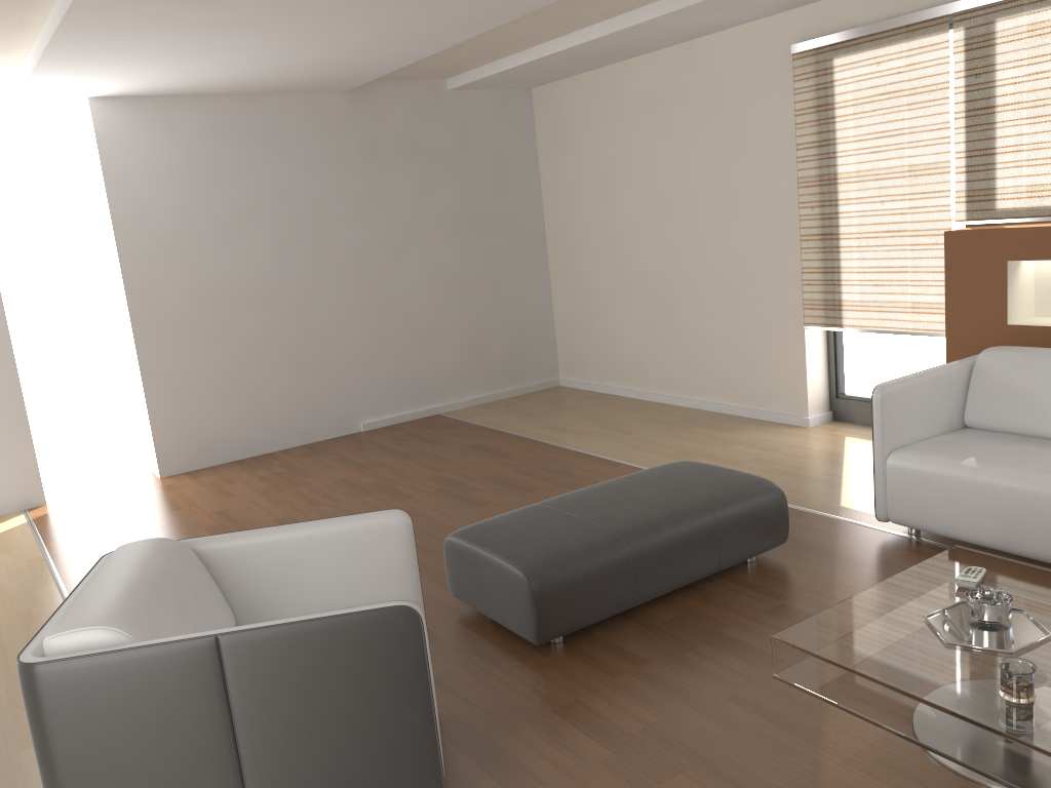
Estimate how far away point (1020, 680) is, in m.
2.081
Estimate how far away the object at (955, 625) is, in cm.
245.2
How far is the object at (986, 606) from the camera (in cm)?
249.2
